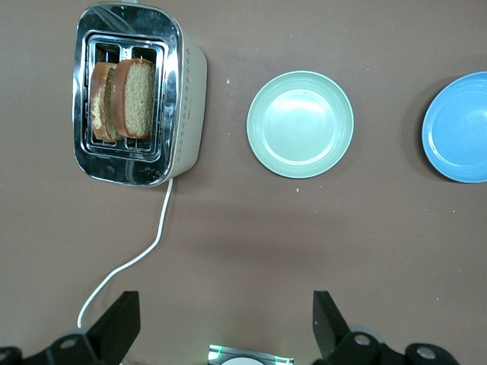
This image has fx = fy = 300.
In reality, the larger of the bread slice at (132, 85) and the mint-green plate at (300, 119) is the mint-green plate.
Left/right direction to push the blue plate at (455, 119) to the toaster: left.
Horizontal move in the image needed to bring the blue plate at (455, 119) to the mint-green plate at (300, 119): left.
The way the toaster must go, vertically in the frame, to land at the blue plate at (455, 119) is down.
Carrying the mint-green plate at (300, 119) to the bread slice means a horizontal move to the left in the frame.
